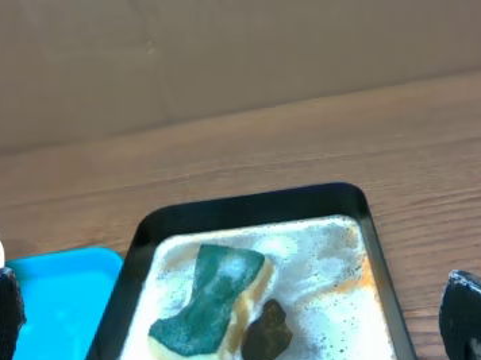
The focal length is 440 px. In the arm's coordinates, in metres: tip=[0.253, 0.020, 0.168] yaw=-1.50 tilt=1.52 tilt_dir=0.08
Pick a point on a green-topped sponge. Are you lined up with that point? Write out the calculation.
Green-topped sponge: at (195, 339)
Going straight down, the gripper lands: below the picture
Error right in the picture ≈ -0.055 m
Error up in the picture ≈ 0.108 m
Picture right, in the arm's axes = (cos(yaw), sin(yaw)) = (cos(-1.50), sin(-1.50)) = (0.071, -0.997)
Picture up, in the arm's axes = (-sin(yaw), cos(yaw)) = (0.997, 0.071)
Move = error right × picture right + error up × picture up = -0.055 × (0.071, -0.997) + 0.108 × (0.997, 0.071) = (0.104, 0.063) m
Goal = tip + move = (0.253, 0.020) + (0.104, 0.063) = (0.357, 0.083) m
Distance to move = √(0.104² + 0.063²) = 0.122 m
Lined up (within 0.02 m)? 0.122 ≥ 0.02, so no
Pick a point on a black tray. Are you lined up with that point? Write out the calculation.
Black tray: at (315, 201)
Going straight down, the gripper lands: below the picture
Error right in the picture ≈ 0.037 m
Error up in the picture ≈ 0.230 m
Picture right, in the arm's axes = (cos(yaw), sin(yaw)) = (cos(-1.50), sin(-1.50)) = (0.071, -0.997)
Picture up, in the arm's axes = (-sin(yaw), cos(yaw)) = (0.997, 0.071)
Move = error right × picture right + error up × picture up = 0.037 × (0.071, -0.997) + 0.230 × (0.997, 0.071) = (0.232, -0.021) m
Goal = tip + move = (0.253, 0.020) + (0.232, -0.021) = (0.485, -0.001) m
Distance to move = √(0.232² + (-0.021)²) = 0.233 m
Lined up (within 0.02 m)? 0.233 ≥ 0.02, so no
